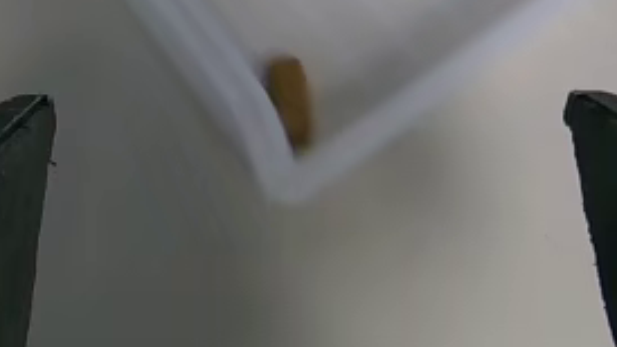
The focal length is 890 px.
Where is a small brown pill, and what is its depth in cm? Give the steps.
Pixel: (289, 86)
Edge pixels: (276, 57), (310, 145)
Size in the image = √((310 - 276)² + (145 - 57)²) = 94 px
Actual size ≈ 2.0 cm
Distance = focal length × actual size / size in the image = 890 × 2.0 / 94 = 18.9 cm
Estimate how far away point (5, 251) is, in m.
0.10
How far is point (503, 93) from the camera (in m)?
0.19
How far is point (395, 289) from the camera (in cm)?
17.4
